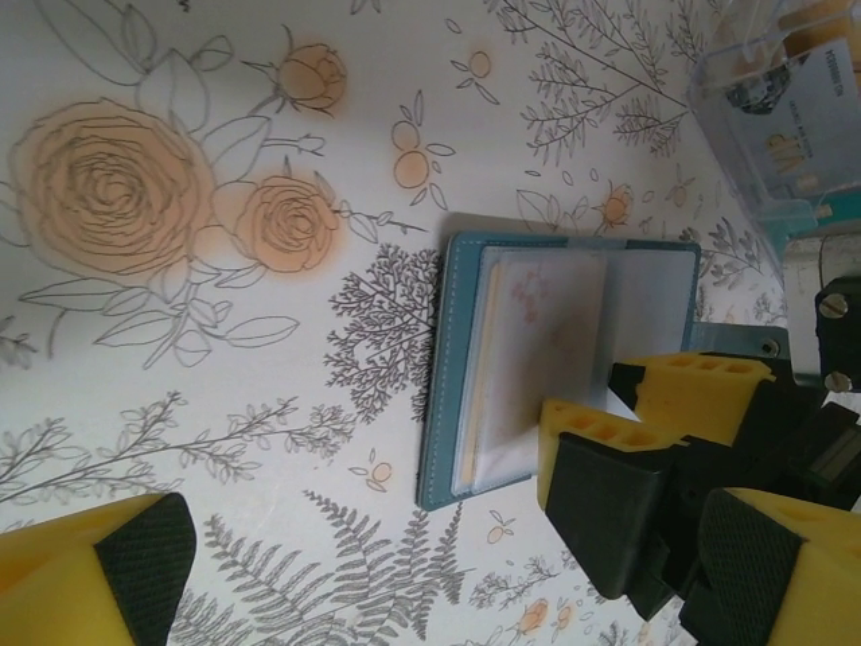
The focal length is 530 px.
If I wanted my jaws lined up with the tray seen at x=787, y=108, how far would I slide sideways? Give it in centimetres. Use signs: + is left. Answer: -15.3
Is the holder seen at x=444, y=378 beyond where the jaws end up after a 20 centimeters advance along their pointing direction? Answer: No.
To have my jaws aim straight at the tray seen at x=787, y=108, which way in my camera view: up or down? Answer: up
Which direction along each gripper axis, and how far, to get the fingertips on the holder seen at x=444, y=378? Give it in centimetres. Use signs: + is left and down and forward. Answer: (-0.1, 2.3, 8.3)
